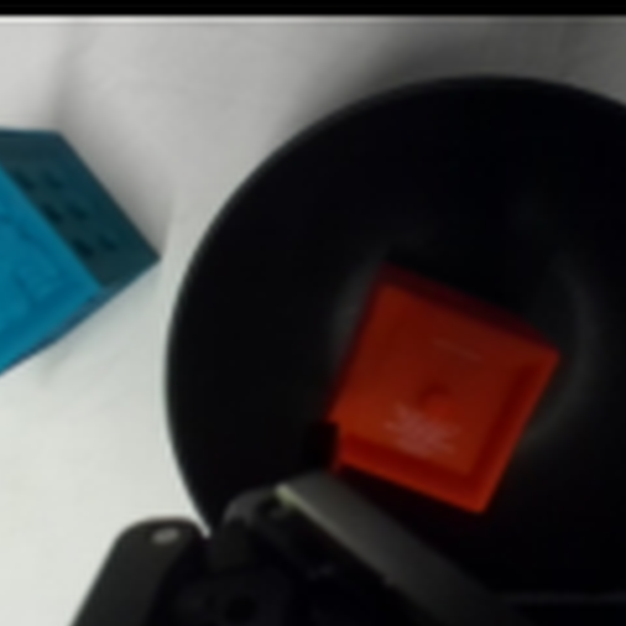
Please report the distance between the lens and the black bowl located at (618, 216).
Around 19.6cm.
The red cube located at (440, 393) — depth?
Depth: 19.0cm.
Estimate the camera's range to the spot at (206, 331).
It's roughly 18.9cm from the lens.
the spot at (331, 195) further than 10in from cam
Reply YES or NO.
NO
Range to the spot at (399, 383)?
It's about 19.0cm away.
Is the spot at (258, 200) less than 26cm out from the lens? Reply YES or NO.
YES
